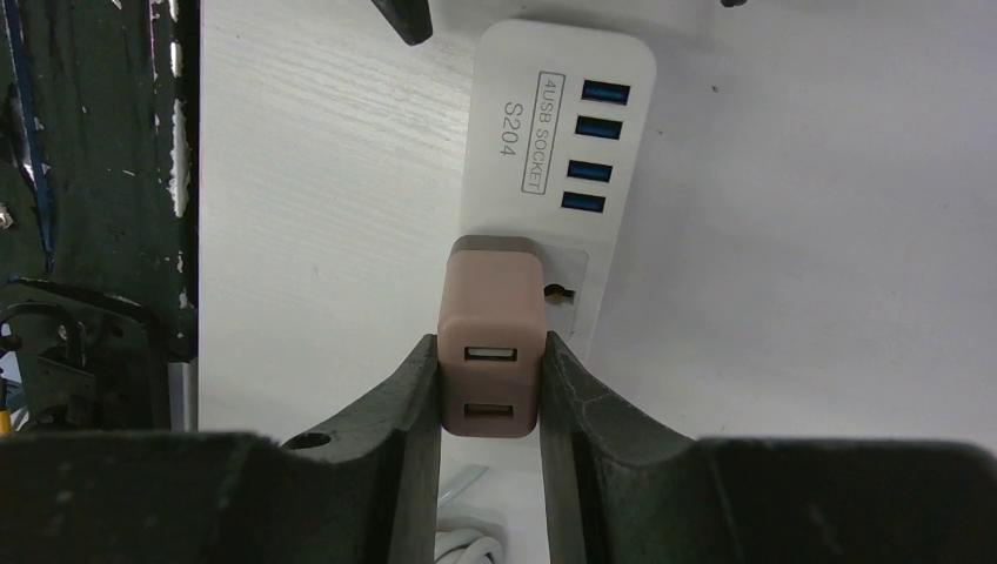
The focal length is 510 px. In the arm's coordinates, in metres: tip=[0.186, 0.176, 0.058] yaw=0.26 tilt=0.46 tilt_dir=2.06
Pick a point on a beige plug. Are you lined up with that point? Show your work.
Beige plug: pixel (493, 314)
Going straight down, the gripper lands at: (490, 340)
Offset right in the picture ~ 0.003 m
Offset up in the picture ~ 0.021 m
Picture right, in the arm's axes = (cos(yaw), sin(yaw)) = (cos(0.26), sin(0.26)) = (0.966, 0.257)
Picture up, in the arm's axes = (-sin(yaw), cos(yaw)) = (-0.257, 0.966)
Move = offset right * picture right + offset up * picture up = 0.003 * (0.966, 0.257) + 0.021 * (-0.257, 0.966) = (-0.002, 0.021) m
Goal = tip + move = (0.186, 0.176) + (-0.002, 0.021) = (0.184, 0.197) m
Distance to move = sqrt((-0.002)**2 + 0.021**2) = 0.021 m
Lined up (within 0.02 m)? 0.021 >= 0.02, so no
